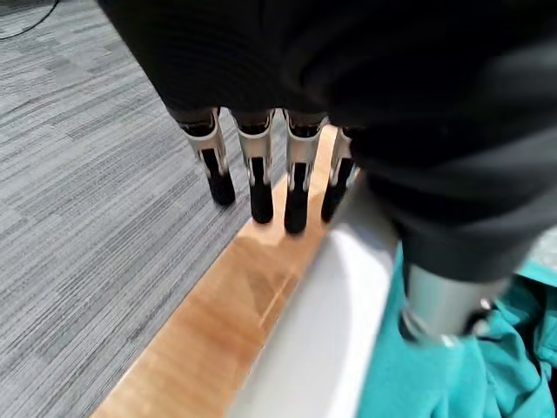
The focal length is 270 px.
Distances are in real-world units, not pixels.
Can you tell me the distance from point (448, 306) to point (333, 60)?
0.065 metres

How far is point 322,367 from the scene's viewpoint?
0.065 m

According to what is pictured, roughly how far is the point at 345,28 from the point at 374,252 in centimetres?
5.4

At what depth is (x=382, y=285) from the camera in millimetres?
74

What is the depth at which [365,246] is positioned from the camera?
0.077 metres

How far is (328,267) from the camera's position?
3.01 inches

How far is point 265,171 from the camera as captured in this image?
158 millimetres

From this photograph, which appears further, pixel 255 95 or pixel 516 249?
pixel 255 95

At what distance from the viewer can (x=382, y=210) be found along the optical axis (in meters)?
0.081

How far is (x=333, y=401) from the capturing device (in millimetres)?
62

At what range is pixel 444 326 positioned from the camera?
0.074 metres

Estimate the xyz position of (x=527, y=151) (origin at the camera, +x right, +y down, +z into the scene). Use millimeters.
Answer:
(43, -13, 49)

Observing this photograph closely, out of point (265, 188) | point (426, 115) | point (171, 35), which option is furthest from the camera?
point (265, 188)

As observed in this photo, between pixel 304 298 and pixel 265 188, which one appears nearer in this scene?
pixel 304 298

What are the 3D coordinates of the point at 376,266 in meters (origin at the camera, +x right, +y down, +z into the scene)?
(0.025, 0.012, 0.075)

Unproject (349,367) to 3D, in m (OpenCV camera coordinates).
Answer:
(0.015, 0.034, 0.065)

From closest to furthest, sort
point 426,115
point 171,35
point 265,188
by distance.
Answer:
point 426,115 < point 171,35 < point 265,188

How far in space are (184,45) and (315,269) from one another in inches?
2.86

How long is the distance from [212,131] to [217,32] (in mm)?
64

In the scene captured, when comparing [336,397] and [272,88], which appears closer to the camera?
[336,397]

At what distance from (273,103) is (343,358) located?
0.082 m

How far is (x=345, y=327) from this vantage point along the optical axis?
6.8 centimetres
